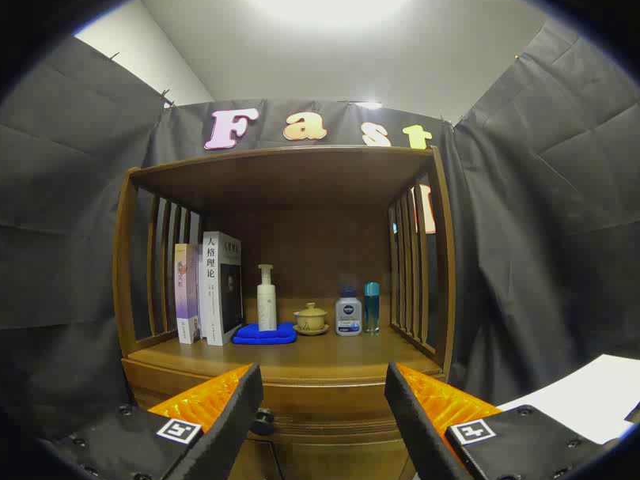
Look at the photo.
Input: Calculate the distance from the desk at [332, 357] to the small dark round knob at [263, 423].
Output: 0.188 m.
Input: Is the desk at [332, 357] nearer than 1 m to the camera or not?
Output: Yes.
Input: I'd like to know the distance between the point at [488, 186] and the point at [434, 397].
Output: 1.376 m.
Input: Tell me how far into the scene the small dark round knob at [263, 423] sits, measured from the camera.
Output: 0.256 m.
Input: Would you say the point at [519, 260] or the point at [434, 397] is farther from the camera?
Output: The point at [519, 260].
Input: The point at [490, 275] vs the point at [312, 137]: is the first one farther from the camera?
Output: No.
Input: Estimate the camera's range to the point at [330, 263].
Output: 0.689 m.
